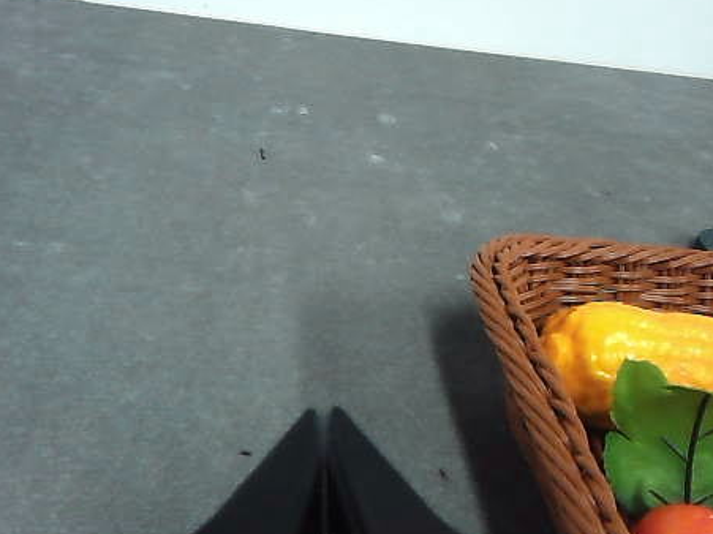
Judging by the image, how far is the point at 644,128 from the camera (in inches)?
24.98

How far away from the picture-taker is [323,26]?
2.368ft

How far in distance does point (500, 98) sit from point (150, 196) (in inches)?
14.02

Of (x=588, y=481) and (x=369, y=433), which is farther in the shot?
(x=369, y=433)

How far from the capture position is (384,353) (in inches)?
12.98

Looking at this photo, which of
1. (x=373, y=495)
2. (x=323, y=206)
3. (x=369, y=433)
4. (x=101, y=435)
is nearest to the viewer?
(x=373, y=495)

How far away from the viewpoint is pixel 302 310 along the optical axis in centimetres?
34.6

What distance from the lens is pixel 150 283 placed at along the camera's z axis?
1.123ft

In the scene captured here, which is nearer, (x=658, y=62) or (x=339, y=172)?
(x=339, y=172)

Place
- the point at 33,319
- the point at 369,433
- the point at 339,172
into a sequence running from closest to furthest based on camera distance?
the point at 369,433 → the point at 33,319 → the point at 339,172

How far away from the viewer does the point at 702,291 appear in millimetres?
319

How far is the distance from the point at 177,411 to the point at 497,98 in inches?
18.05

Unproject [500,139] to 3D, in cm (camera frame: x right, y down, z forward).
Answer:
(11.2, -9.9, 56.2)

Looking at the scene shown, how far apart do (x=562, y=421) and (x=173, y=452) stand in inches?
5.44

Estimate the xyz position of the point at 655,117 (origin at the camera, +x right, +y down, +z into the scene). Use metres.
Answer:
(0.272, -0.136, 0.665)

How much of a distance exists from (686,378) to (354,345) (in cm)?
13.7

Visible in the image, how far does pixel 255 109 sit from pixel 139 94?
8.5cm

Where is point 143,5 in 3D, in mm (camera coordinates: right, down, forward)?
(-208, -255, 692)

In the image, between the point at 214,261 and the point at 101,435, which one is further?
the point at 214,261

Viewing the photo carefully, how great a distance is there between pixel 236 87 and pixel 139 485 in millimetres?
385

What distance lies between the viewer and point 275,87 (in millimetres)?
579

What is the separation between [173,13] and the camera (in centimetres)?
70.0

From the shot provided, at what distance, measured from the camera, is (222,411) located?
0.931 ft
